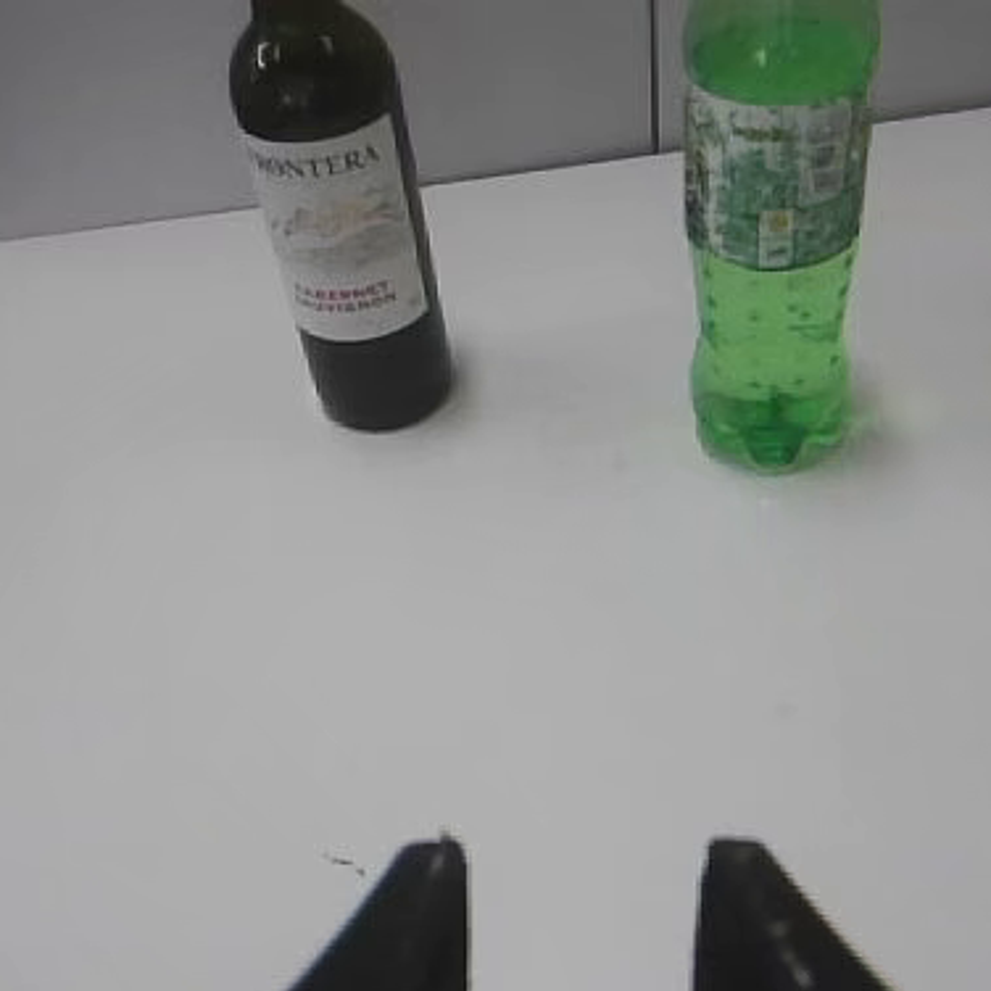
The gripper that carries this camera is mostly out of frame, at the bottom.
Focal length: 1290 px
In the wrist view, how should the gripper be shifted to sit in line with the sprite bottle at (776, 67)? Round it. right by 6 centimeters and up by 8 centimeters
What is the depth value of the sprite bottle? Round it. roughly 40 centimeters
